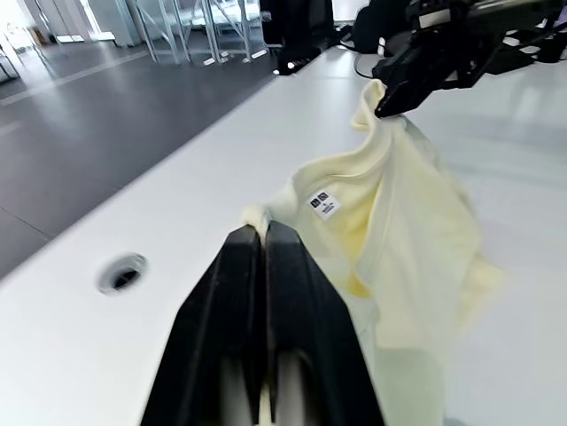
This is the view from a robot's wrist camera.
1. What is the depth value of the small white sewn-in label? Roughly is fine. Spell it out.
Six inches
